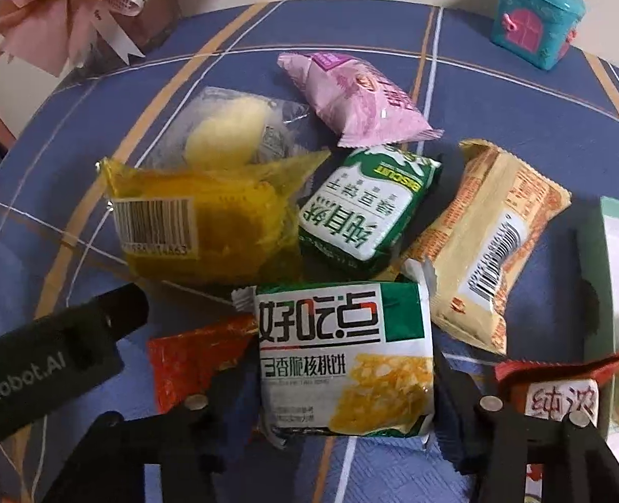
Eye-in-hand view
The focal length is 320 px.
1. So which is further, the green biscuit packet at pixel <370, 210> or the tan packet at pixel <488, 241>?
The more distant is the green biscuit packet.
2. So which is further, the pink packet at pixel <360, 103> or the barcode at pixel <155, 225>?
The more distant is the pink packet.
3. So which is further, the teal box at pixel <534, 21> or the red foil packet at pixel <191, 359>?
The more distant is the teal box.
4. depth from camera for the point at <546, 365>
The point at <546, 365> sits about 9.2 centimetres away.
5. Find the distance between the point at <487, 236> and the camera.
The depth is 10.6 centimetres.
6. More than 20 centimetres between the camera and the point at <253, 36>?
Yes.
